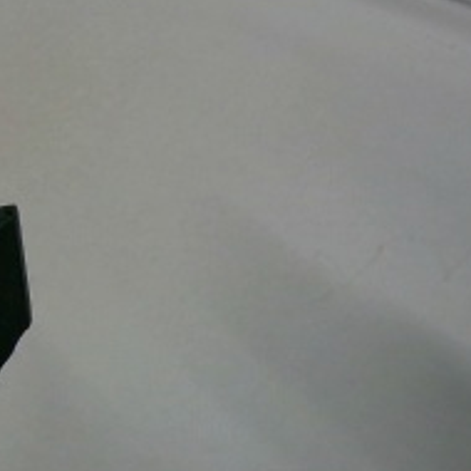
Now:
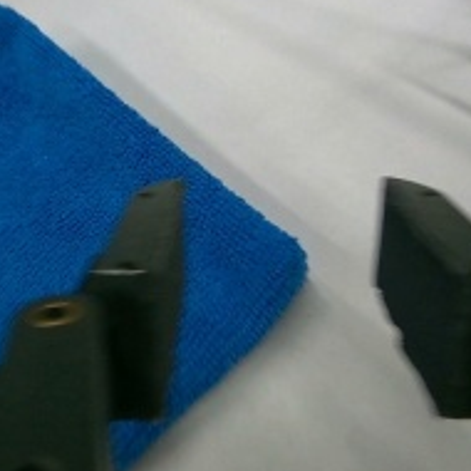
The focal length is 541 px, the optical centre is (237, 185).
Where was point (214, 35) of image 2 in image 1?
out of view
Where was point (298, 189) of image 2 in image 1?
out of view
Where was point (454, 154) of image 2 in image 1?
out of view
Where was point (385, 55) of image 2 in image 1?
out of view
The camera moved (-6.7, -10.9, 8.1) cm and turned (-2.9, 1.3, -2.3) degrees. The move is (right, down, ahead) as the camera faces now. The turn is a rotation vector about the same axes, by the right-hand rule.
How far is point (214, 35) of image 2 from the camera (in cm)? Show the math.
Same point in image 1: out of view, so can't triangulate
Depth by eye ~ 21.5 cm
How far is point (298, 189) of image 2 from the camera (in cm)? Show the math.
Same point in image 1: out of view, so can't triangulate
Depth by eye ~ 16.8 cm
